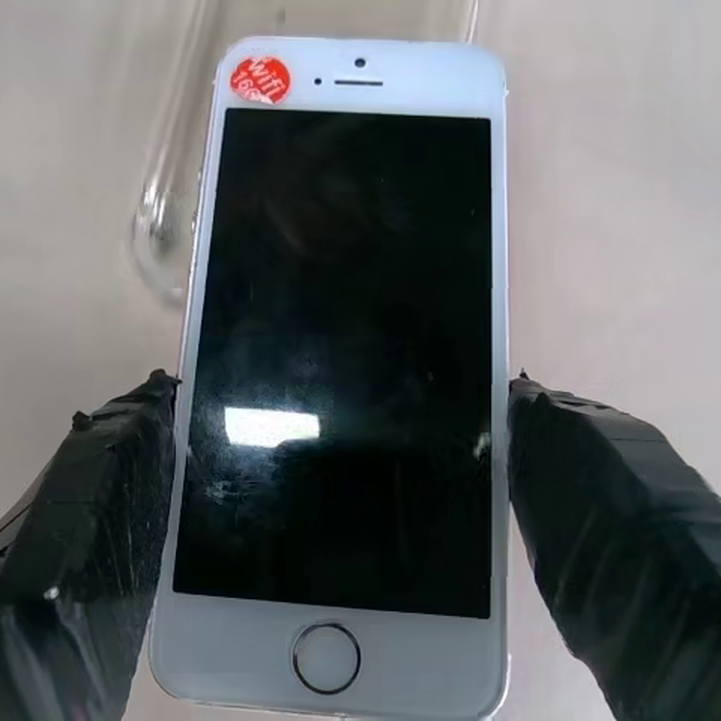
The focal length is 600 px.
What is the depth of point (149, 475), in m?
0.082
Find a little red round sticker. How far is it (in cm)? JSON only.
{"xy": [260, 77], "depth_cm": 10.6}
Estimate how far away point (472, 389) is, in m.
0.093
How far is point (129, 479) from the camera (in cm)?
7.4
